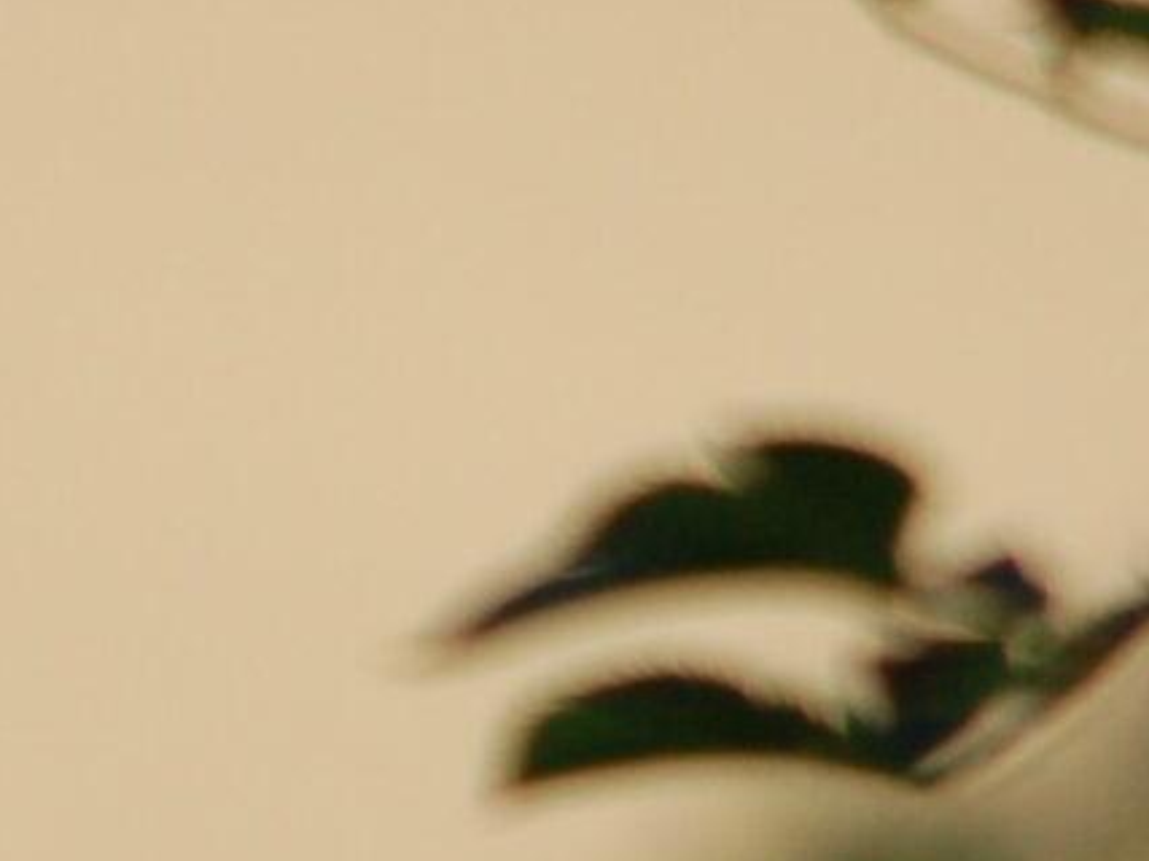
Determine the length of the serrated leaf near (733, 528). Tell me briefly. End to end, the serrated leaf near (733, 528) spans about 1.6 inches.
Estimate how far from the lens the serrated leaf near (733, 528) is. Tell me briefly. Measured from the camera, the serrated leaf near (733, 528) is 24.1 inches away.
